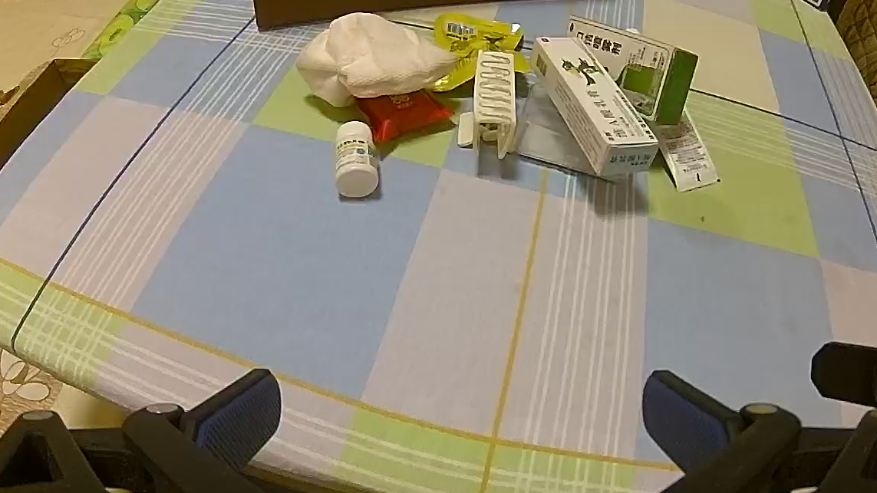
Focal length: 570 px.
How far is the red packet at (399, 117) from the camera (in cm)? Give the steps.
True size ≈ 6.4 cm
Opposite edges: (366, 122), (453, 111)
Size in pixels = √((453 − 366)² + (122 − 111)²) = 88 px
Distance from the camera = focal length × true size ÷ size in pixels = 570 × 6.4 ÷ 88 = 41.5 cm
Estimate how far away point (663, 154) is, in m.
0.408
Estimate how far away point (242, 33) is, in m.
0.470
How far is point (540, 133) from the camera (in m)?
0.409
